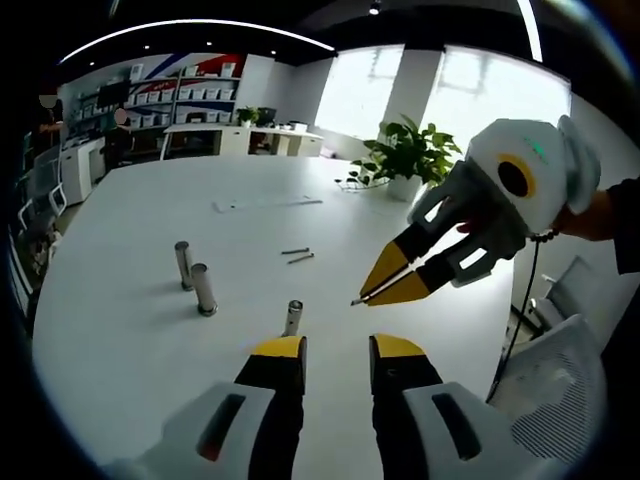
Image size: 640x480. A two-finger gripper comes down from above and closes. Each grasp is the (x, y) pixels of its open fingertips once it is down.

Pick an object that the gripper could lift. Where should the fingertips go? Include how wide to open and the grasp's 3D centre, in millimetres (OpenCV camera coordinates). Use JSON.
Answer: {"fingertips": [[186, 293], [220, 286]], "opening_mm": 42, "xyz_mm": [-143, 52, 200]}

